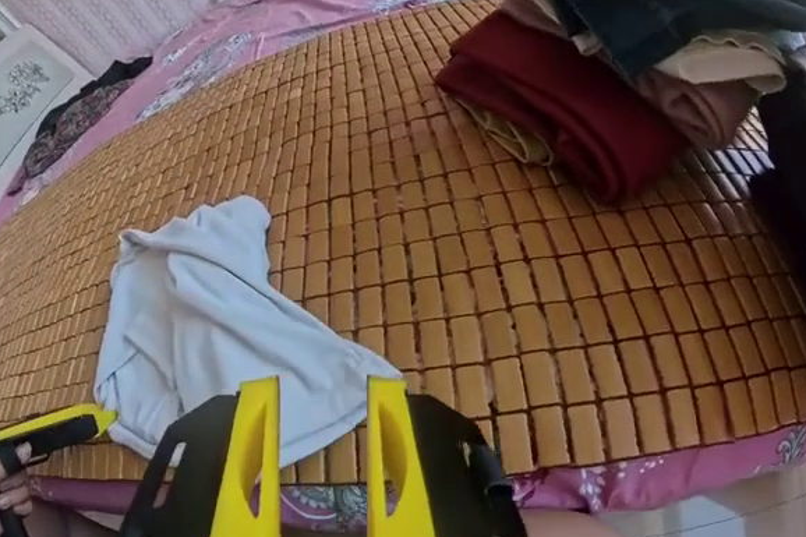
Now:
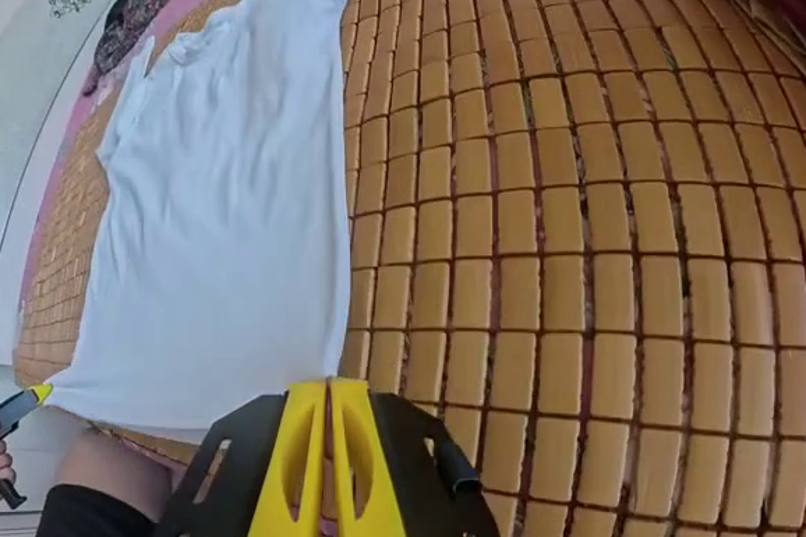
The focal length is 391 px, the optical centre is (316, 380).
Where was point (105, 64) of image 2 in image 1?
[33, 169]
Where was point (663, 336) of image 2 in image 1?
[399, 324]
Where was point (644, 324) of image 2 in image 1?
[387, 320]
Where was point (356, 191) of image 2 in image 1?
hidden
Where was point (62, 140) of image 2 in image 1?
out of view
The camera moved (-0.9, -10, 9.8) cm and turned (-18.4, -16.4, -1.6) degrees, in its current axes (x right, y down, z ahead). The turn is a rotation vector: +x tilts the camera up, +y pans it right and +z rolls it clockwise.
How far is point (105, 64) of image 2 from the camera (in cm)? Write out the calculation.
Match in image 1: (33, 169)
Lens distortion: too large to triangulate
Estimated depth ≈ 83.2 cm
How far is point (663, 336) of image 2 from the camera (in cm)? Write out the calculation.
Match in image 1: (399, 324)
Lens distortion: too large to triangulate
Estimated depth ≈ 12.3 cm
